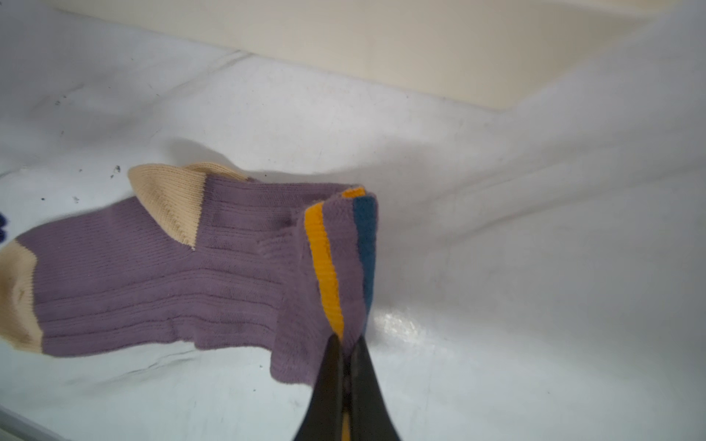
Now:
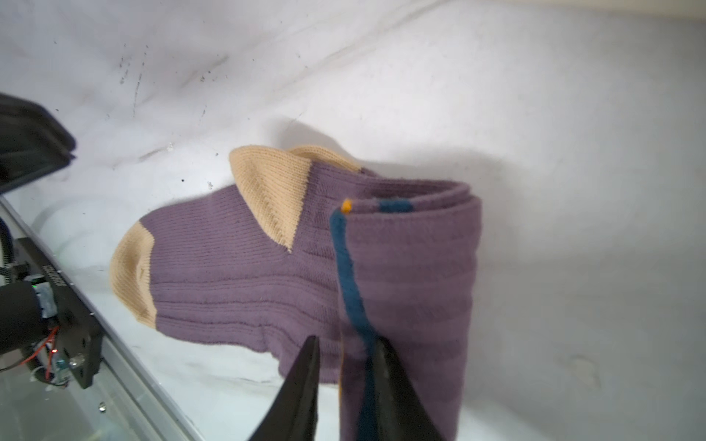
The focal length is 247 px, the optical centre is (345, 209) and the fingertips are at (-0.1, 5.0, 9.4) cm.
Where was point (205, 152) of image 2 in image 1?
[68, 170]
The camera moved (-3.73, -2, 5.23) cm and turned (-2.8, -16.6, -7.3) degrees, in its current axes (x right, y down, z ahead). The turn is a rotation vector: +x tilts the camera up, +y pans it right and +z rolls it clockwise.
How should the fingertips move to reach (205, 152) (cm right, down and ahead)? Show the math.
Match in image 1: (68, 170)
Lens distortion: small
With the camera's turn undone = (68, 170) rotated by (2.8, 16.6, 7.3) degrees = (196, 144)
Disparity in x = 196 - 205 = -9 px, too small to triangulate
Depth by eye ~ 14.6 cm
Right of the camera ~ -8.3 cm
Down from the camera ~ -3.2 cm
From the fingertips = (right, down, depth) - fingertips = (-8.3, -3.2, 14.6) - (-0.1, 5.0, 9.4) = (-8.2, -8.2, 5.2) cm
Between the fingers? no
